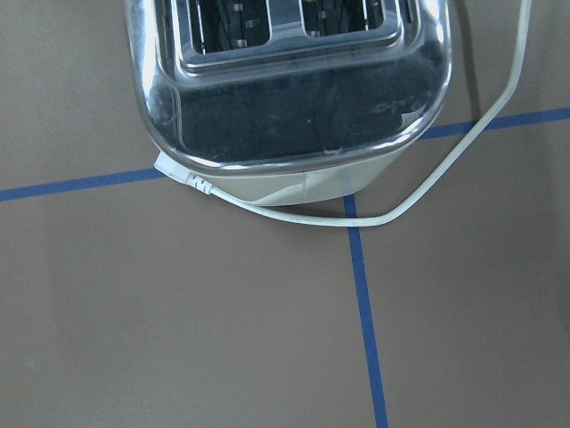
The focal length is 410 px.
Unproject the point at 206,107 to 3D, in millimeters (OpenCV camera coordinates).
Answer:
(-37, -51, 194)

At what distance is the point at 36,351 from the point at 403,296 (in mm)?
338

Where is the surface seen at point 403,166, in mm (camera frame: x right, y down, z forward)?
(105, -44, 369)

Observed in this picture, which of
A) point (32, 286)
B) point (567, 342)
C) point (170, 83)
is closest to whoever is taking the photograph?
point (170, 83)

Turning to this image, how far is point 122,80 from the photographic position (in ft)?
1.287

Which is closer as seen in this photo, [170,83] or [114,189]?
[170,83]

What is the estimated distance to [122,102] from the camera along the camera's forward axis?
391 millimetres

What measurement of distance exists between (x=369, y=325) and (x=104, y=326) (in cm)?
23.8

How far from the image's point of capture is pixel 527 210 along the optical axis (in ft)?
1.179

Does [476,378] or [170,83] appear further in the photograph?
[476,378]

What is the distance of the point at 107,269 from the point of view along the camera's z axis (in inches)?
14.96

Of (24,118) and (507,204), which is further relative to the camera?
(24,118)

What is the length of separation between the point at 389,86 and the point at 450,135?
206 millimetres

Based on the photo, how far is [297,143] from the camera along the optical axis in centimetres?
19.1

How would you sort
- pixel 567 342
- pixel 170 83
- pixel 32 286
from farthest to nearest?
pixel 32 286 → pixel 567 342 → pixel 170 83

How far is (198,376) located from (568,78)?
1.387 ft

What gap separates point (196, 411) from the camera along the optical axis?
14.39 inches

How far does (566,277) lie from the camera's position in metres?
0.353

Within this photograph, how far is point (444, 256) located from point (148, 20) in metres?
0.292

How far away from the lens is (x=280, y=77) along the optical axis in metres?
0.191

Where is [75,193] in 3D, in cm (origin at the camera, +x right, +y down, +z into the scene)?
(-19.7, -2.0, 38.7)

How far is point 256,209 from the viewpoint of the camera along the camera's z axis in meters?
0.368

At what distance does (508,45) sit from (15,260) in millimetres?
495
